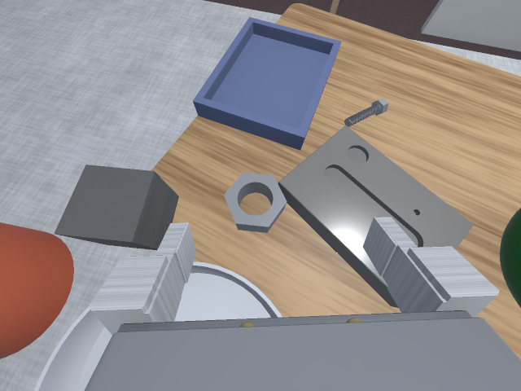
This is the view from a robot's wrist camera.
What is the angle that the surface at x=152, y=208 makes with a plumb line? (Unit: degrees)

0

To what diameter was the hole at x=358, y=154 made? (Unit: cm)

1.7

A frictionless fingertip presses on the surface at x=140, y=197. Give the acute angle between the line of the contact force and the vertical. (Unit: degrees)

1

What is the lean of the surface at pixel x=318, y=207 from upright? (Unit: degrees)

90

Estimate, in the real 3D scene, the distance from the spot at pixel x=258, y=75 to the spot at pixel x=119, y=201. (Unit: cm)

17.1

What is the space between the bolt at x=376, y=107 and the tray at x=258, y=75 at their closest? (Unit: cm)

2.8

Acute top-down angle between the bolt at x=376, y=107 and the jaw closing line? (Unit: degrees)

28

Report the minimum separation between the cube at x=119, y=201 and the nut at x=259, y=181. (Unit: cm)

4.0

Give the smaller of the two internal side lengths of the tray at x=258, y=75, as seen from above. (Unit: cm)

8.8

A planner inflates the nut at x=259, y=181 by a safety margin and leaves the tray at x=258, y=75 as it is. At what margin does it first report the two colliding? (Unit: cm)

4.2

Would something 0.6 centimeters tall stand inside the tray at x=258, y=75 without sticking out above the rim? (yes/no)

Yes

